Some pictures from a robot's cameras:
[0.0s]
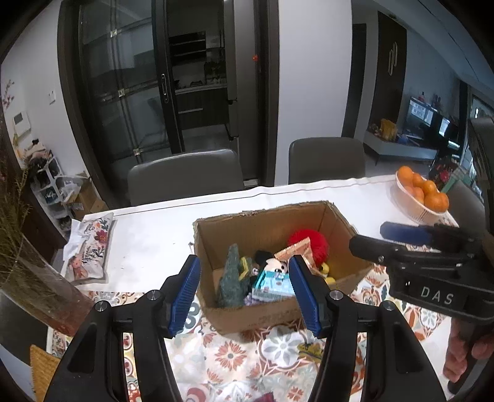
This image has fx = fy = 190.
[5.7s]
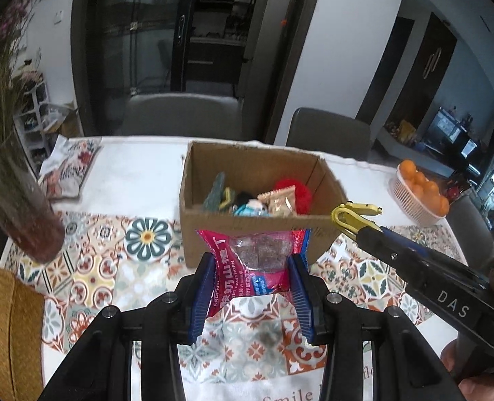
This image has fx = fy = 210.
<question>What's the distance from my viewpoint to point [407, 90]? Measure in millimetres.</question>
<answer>It's 1809 mm away.</answer>
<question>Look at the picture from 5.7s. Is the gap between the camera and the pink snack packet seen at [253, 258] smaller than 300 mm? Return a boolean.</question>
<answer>true</answer>
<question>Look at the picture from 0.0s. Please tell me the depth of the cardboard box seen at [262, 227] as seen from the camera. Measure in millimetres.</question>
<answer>That's 318 mm.</answer>
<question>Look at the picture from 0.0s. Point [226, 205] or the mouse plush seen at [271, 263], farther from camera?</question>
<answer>Point [226, 205] is the farther one.</answer>
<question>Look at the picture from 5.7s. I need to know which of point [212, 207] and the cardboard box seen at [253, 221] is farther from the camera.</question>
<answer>Point [212, 207] sits farther back.</answer>
